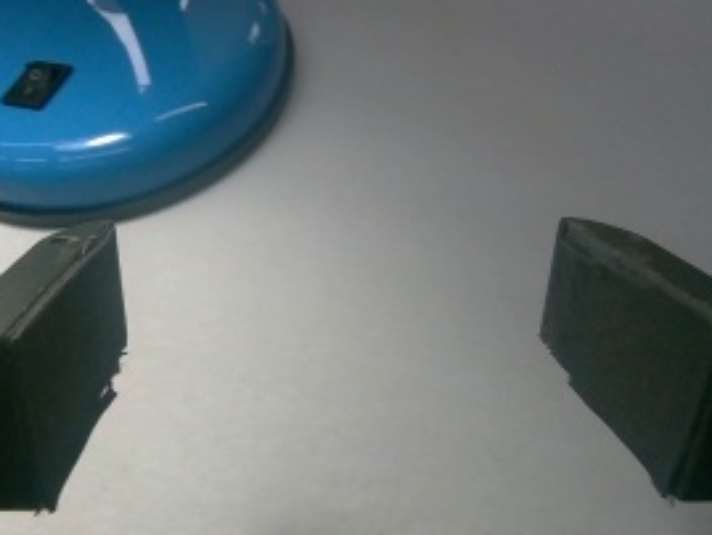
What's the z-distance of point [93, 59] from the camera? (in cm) About 18.2 centimeters from the camera.
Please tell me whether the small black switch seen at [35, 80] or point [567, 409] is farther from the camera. the small black switch seen at [35, 80]
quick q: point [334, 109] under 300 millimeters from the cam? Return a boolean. True
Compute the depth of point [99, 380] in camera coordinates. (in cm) I'd estimate 8.3 centimeters.
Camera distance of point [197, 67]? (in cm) The camera is 18.1 centimeters from point [197, 67].
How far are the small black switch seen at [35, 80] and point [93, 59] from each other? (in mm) That's roughly 20 millimeters.
